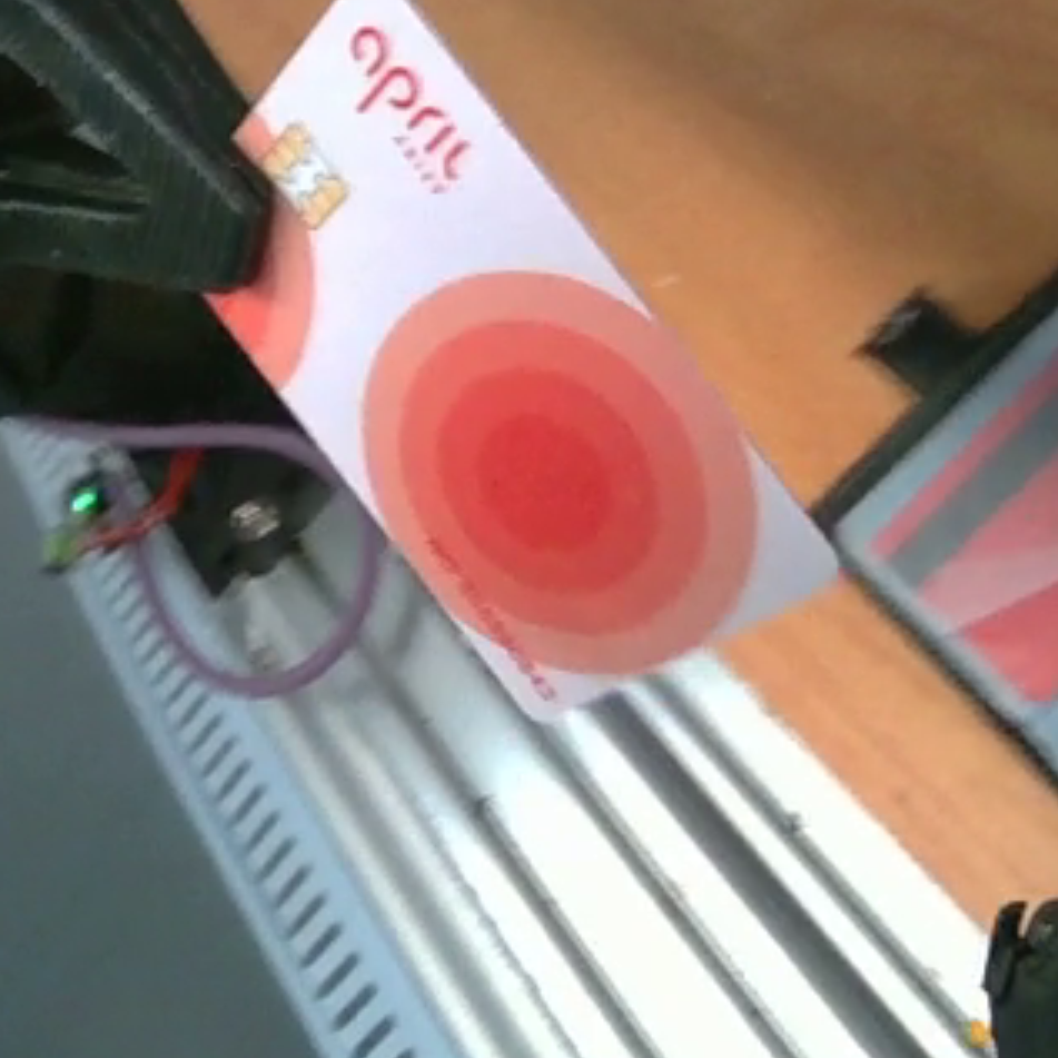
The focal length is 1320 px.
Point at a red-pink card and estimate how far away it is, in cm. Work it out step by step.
Pixel: (535, 438)
Edges: (268, 95), (695, 646)
Size in the image = √((695 - 268)² + (646 - 95)²) = 697 px
Actual size ≈ 8.5 cm
Distance from the camera = focal length · actual size / size in the image = 1320 · 8.5 / 697 = 16.1 cm
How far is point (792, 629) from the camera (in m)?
0.331
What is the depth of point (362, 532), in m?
0.431
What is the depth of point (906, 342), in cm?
31.5
